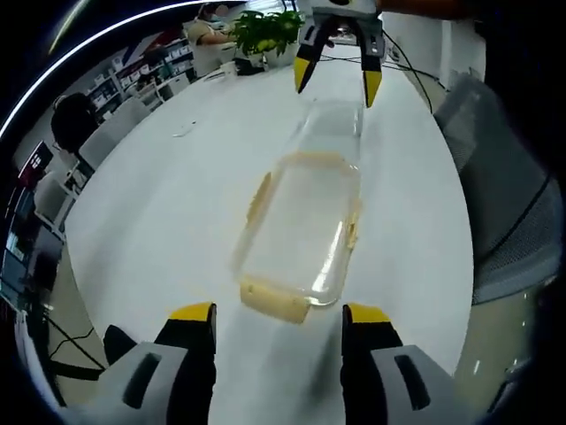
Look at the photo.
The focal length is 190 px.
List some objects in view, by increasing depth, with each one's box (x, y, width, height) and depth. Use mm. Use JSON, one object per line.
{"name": "clear container lid", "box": [233, 104, 127, 218], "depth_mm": 181}
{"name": "clear glass container", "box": [283, 101, 81, 65], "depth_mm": 289}
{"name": "white chair", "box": [137, 83, 27, 28], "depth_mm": 1927}
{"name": "white chair", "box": [167, 73, 22, 23], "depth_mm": 2279}

